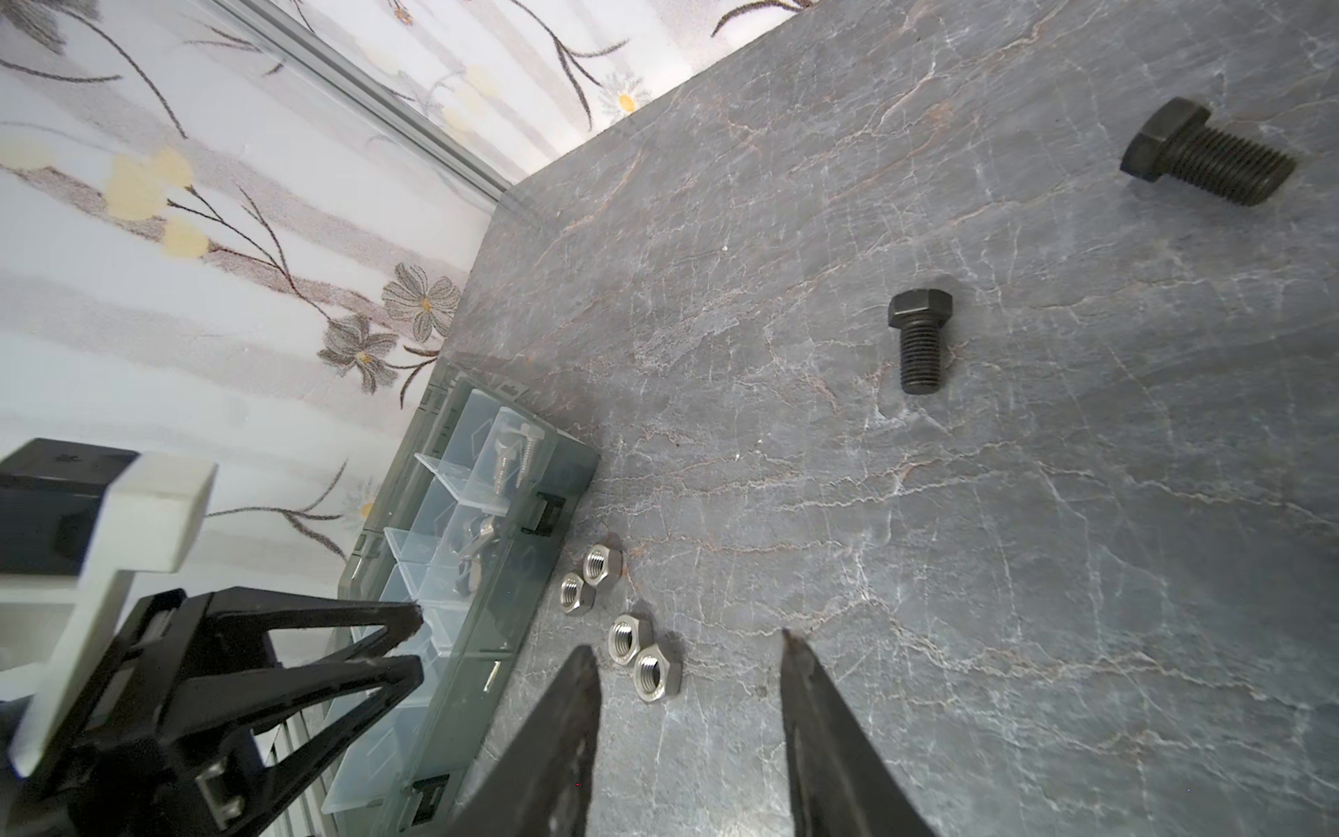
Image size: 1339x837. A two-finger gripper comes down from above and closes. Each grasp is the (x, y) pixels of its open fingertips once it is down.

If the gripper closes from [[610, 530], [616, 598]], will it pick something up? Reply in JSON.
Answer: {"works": true}

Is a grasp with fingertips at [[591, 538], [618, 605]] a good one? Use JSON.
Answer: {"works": true}

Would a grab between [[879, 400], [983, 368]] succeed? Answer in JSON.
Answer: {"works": true}

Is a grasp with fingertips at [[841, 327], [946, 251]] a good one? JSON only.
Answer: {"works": false, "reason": "misses"}

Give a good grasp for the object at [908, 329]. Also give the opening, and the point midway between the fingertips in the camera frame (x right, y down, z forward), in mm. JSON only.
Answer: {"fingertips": [[873, 382], [992, 303]], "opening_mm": 56, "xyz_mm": [108, -24, 211]}

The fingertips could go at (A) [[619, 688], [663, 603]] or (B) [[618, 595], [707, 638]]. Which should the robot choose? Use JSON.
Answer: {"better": "A", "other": "slips"}

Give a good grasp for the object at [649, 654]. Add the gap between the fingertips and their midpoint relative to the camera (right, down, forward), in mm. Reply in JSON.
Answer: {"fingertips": [[630, 695], [667, 614]], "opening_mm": 46, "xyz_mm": [-20, 130, 259]}

